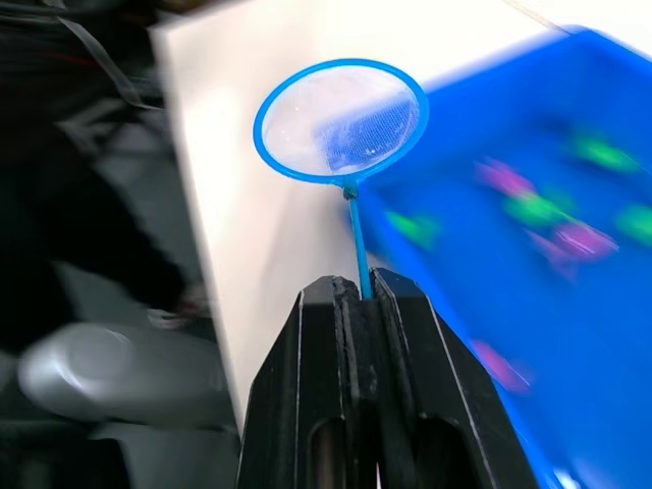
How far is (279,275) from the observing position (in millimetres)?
304

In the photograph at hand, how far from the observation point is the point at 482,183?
0.948 feet

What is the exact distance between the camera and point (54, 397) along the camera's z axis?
0.35 meters

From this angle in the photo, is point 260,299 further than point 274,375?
Yes

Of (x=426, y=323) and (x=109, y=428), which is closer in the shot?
(x=426, y=323)

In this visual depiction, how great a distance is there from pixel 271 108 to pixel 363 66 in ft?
0.15

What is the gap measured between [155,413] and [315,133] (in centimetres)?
37.9

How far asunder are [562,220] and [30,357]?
45.6 centimetres

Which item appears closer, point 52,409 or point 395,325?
point 395,325

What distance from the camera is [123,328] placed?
429mm

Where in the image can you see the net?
(340,119)

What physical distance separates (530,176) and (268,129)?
0.663ft

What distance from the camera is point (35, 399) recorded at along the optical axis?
0.35 meters

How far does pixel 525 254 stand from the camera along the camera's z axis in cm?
25.4

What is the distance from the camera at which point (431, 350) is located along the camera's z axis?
64mm

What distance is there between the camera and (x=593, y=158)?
0.28m

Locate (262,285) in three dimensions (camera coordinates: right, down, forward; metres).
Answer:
(-0.048, 0.033, 0.303)

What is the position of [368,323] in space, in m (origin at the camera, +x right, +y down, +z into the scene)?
(0.008, 0.015, 0.073)
